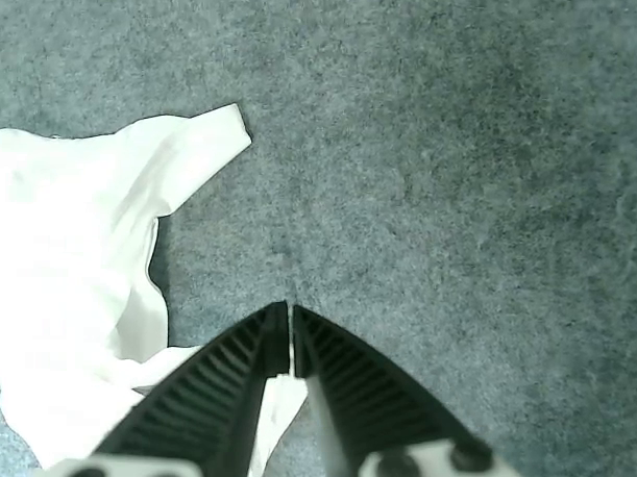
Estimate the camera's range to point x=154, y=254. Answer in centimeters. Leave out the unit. 29.9
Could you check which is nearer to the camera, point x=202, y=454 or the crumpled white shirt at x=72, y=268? point x=202, y=454
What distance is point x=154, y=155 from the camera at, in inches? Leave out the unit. 10.9
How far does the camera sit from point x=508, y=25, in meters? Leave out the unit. 0.254
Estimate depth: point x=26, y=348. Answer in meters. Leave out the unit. 0.285
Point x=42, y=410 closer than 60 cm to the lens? yes
